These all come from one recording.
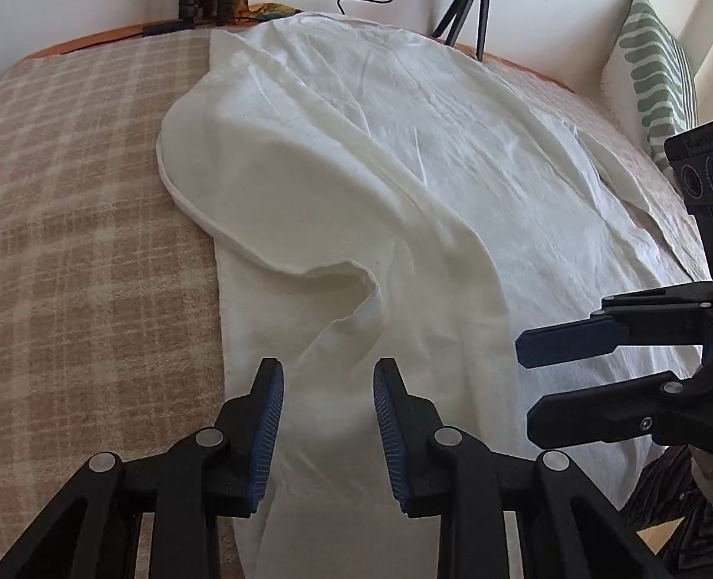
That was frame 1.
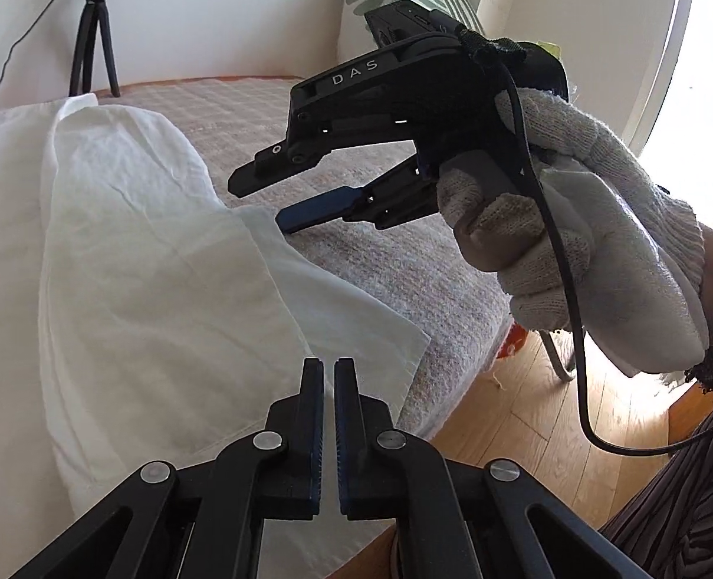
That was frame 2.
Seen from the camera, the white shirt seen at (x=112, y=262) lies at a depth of 0.148 m.
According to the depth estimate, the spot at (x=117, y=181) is 0.192 m from the camera.
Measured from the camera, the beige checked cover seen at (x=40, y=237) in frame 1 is 0.140 m away.
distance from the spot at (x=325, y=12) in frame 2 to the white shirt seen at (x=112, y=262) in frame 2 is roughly 0.779 m
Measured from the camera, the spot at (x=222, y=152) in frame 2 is 0.284 m away.
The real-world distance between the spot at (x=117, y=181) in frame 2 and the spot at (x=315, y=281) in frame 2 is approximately 0.151 m.
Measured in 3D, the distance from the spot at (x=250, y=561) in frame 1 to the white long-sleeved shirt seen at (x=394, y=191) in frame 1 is 0.163 m.
